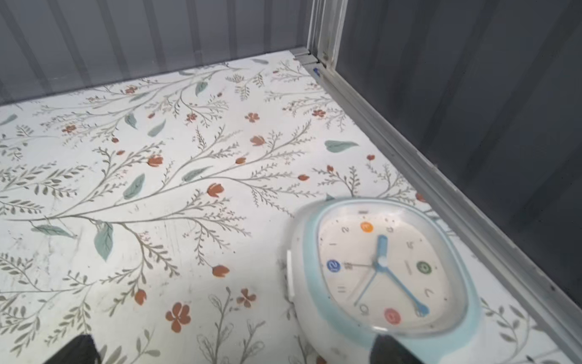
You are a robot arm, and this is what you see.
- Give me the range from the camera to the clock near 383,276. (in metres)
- 0.169m
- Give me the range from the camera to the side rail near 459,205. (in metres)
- 0.297m
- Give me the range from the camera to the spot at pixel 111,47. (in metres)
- 0.361m
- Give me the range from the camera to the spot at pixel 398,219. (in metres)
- 0.199m
